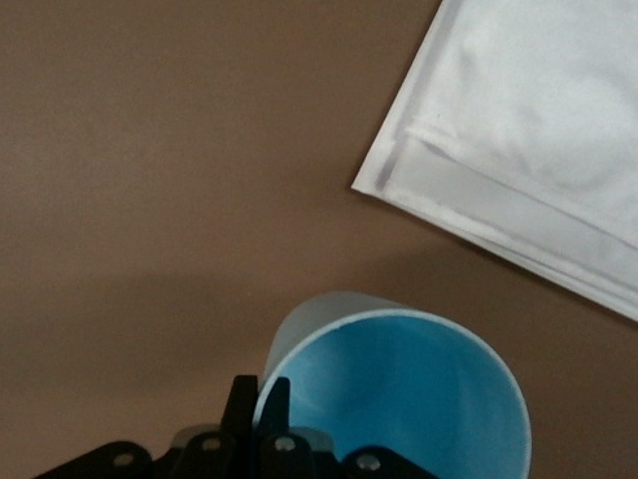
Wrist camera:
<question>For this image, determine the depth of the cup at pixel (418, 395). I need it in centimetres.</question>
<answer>19.8 centimetres</answer>
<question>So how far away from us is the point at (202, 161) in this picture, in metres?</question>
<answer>0.293 metres</answer>
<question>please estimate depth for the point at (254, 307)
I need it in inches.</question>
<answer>12.1 inches</answer>
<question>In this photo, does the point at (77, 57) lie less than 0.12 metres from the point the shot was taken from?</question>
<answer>No</answer>
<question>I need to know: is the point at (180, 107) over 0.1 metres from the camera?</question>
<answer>Yes</answer>
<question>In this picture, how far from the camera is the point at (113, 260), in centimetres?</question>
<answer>29.6 centimetres</answer>
